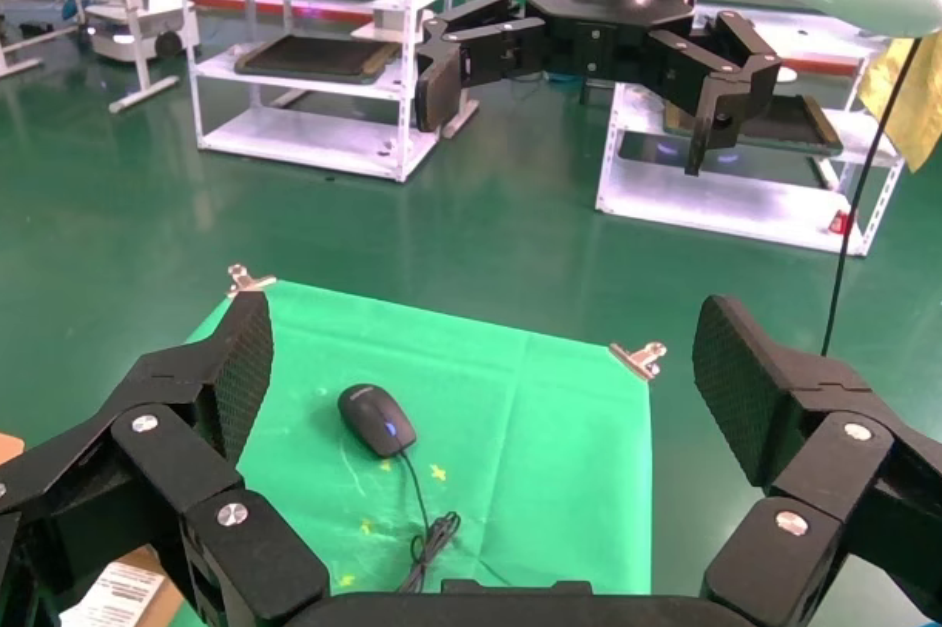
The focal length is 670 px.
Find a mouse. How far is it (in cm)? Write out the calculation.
Position in the image: (375, 418)
Edges: (358, 436), (394, 400)
Size in pixels = √((394 - 358)² + (436 - 400)²) = 51 px
Actual size ≈ 5.6 cm
Depth = focal length · actual size / size in pixels = 670 · 5.6 / 51 = 73.6 cm
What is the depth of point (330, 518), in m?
0.665
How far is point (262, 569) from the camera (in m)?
0.078
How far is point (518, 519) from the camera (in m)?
0.675
